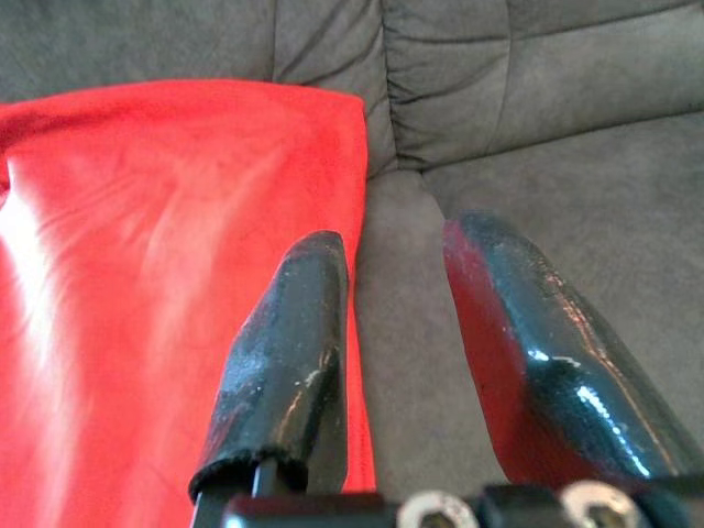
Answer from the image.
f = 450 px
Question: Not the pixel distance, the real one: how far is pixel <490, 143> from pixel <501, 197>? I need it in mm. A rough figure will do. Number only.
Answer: 94

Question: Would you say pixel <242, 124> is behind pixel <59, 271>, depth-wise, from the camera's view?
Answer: Yes.

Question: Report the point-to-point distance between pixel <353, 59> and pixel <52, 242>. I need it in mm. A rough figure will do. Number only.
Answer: 356

